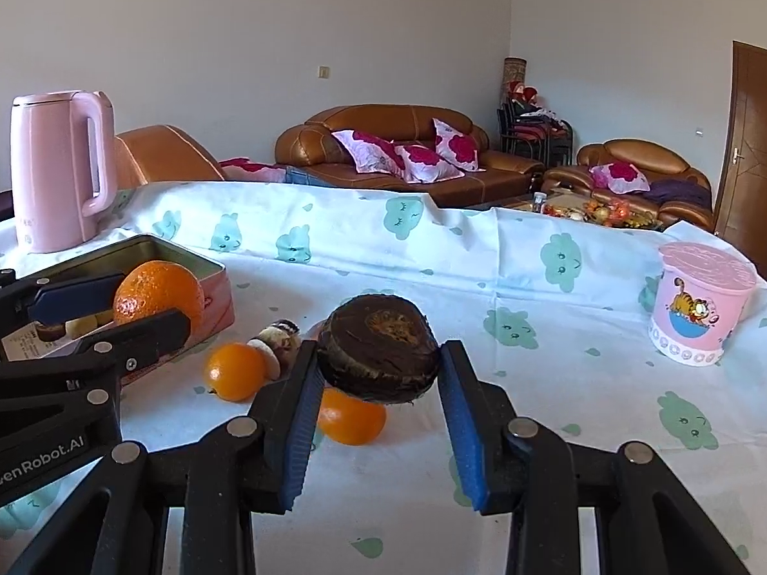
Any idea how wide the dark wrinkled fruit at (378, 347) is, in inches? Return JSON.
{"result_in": 1.3}
